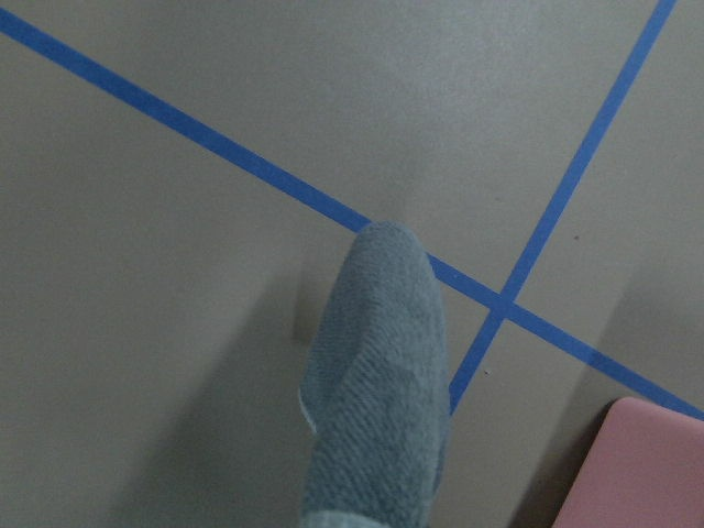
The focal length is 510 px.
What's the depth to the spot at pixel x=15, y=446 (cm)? 25.1 centimetres from the camera.
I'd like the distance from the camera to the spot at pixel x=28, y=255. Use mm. Maybe 246 millimetres.
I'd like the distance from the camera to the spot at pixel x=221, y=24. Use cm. 25.5 centimetres, roughly.
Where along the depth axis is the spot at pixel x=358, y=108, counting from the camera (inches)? Roughly 10.6 inches from the viewpoint.
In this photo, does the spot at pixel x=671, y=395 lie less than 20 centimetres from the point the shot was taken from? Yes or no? no
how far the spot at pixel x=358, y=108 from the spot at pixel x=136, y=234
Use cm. I'd say 13.1 centimetres.
